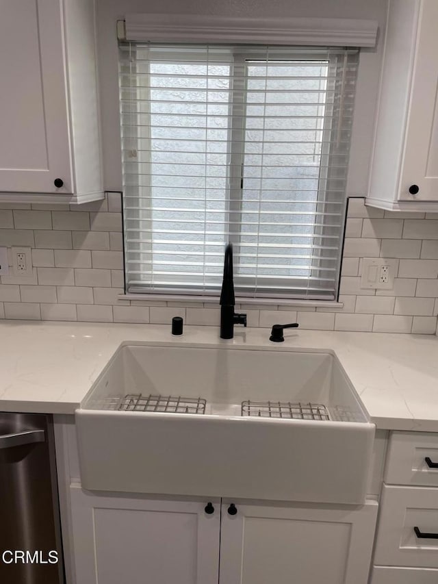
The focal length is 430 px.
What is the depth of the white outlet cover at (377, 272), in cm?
171.0
